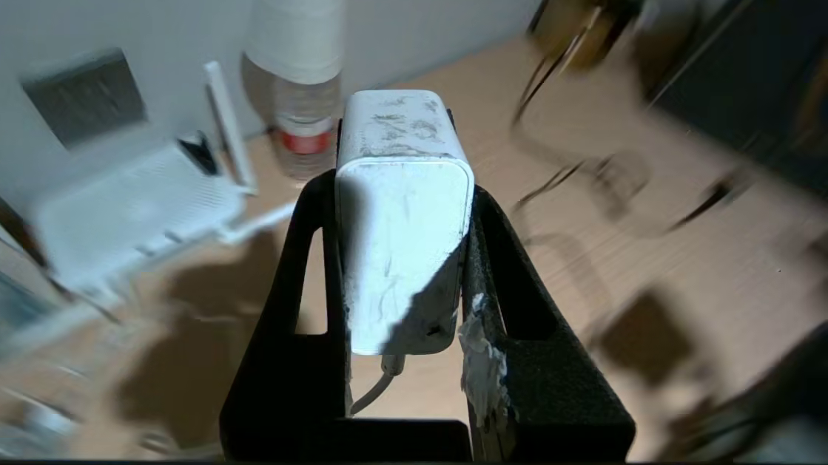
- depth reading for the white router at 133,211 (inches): 21.4
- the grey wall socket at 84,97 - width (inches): 3.6
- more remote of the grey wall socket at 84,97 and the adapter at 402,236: grey wall socket
